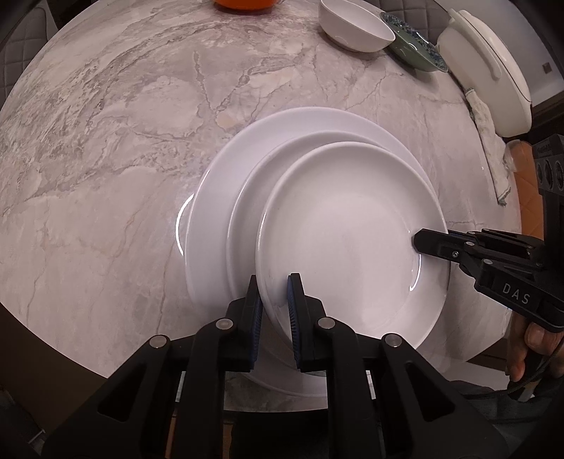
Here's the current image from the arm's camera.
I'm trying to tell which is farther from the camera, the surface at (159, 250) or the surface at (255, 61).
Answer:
the surface at (255, 61)
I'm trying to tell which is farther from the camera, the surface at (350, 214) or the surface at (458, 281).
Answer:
the surface at (458, 281)
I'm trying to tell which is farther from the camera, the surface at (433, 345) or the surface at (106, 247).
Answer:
the surface at (433, 345)
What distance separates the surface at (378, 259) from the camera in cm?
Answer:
roughly 15.0 cm
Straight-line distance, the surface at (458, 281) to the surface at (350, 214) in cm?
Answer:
roughly 20.1 cm
